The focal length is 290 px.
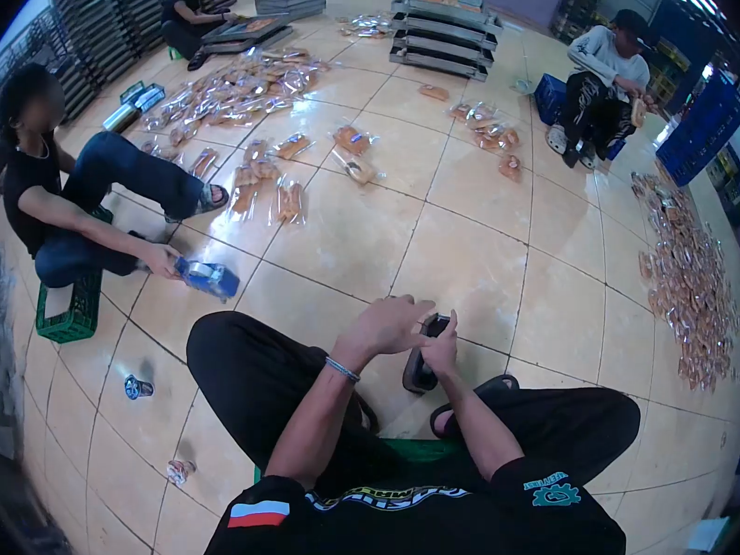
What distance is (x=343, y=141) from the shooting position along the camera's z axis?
992mm

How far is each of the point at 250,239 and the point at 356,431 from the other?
2.129ft

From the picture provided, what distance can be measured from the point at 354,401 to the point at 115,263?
2.886 ft

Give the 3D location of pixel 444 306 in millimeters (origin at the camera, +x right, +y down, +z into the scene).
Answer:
(216, 85, 805)

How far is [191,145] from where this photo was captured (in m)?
1.01

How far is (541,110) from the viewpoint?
123.1cm

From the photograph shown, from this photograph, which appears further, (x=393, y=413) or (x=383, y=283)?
(x=383, y=283)

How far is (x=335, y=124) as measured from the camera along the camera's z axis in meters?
1.07

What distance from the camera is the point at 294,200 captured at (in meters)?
0.89

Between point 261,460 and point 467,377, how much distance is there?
577mm

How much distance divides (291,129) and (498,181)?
86.1 centimetres

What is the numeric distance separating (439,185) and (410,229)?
0.22m

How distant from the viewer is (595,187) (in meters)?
1.07

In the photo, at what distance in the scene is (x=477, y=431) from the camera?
1.329ft

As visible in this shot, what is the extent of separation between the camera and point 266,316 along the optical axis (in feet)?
2.54

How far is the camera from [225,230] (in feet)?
2.83

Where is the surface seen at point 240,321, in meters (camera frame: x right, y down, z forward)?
(-0.170, 0.058, 0.346)

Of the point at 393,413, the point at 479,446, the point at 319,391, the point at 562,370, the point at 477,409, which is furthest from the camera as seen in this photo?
the point at 562,370

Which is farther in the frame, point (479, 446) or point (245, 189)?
point (245, 189)

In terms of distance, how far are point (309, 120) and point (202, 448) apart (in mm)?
1252

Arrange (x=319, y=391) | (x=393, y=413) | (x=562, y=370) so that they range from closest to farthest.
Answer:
(x=319, y=391), (x=393, y=413), (x=562, y=370)

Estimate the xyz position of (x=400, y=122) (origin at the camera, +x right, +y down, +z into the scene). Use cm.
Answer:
(13.0, -66.6, 109.7)

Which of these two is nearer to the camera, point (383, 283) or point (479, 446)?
point (479, 446)
